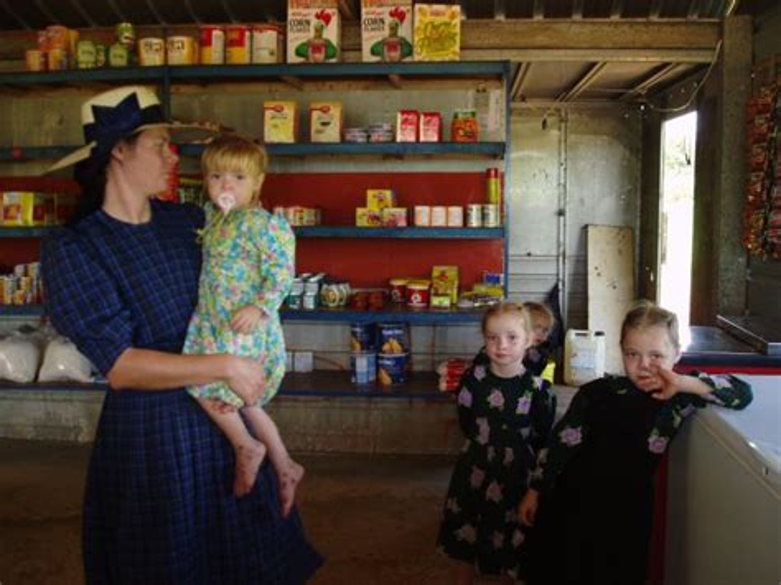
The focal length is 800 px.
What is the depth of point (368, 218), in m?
4.910
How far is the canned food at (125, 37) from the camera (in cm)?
506.2
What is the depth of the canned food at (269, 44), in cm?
489.1
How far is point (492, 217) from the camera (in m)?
4.836
